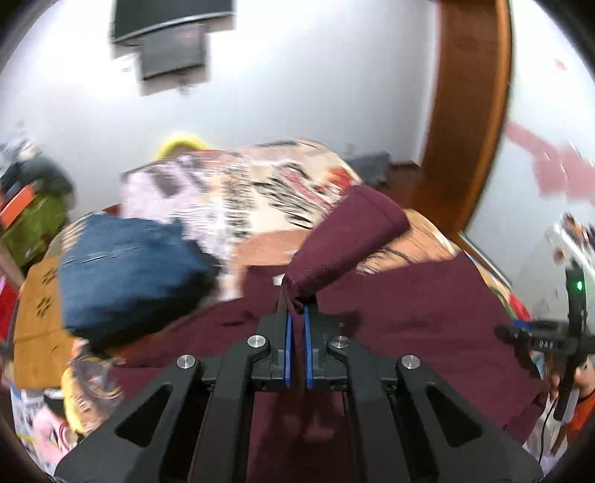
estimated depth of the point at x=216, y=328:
28.2 centimeters
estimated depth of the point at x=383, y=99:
152.3 centimeters
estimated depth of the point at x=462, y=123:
136.9 centimeters
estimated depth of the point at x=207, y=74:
99.7 centimeters
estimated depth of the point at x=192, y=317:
30.5 centimeters
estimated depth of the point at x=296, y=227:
46.6 centimeters
